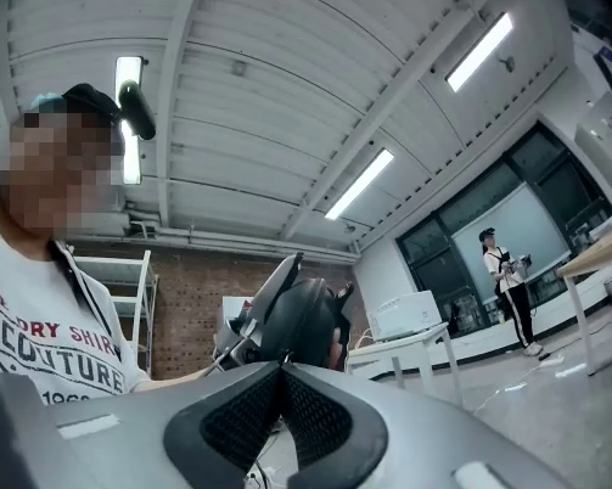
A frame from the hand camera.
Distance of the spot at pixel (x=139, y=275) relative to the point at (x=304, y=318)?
2.43 metres.
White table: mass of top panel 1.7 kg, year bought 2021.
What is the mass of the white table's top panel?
The top panel of the white table has a mass of 1.7 kg.
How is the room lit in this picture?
It is lit by bright, long light fittings on the ceiling.
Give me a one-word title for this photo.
Workshop
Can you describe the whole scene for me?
A wide-angle view shows an indoor workspace with a white ribbed ceiling, a brick wall and some tables. A person in a cap and a printed white shirt is close to the camera on the left, with their face pixelated. Another person in a cap stands further back on the right, holding some equipment in front of a large window and a pale screen.
